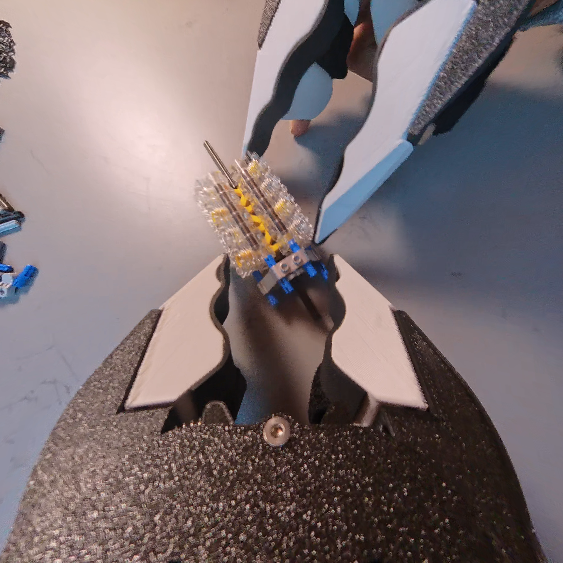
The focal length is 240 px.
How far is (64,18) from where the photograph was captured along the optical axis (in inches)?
8.31

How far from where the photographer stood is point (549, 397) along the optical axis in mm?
133

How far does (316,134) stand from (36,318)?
230 millimetres

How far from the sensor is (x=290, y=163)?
0.172 meters

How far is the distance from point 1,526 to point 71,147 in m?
0.244

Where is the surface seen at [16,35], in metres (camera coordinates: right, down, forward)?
(-0.234, -0.217, 0.209)

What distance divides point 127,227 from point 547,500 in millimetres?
293

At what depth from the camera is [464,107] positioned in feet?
0.340

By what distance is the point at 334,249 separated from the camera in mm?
157

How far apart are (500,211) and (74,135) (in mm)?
316

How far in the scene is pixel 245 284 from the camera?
0.507 ft

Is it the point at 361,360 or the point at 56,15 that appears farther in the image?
the point at 56,15

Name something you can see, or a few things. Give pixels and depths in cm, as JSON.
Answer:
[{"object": "grey table", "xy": [106, 137], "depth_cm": 18.3}]

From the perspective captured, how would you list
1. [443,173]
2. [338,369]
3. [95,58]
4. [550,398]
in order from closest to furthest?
[338,369], [550,398], [443,173], [95,58]

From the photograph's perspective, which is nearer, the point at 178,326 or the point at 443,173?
the point at 178,326

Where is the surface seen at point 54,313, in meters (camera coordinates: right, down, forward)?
(-0.149, 0.021, 0.155)

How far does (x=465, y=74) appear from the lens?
0.083 metres

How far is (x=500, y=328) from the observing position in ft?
0.466
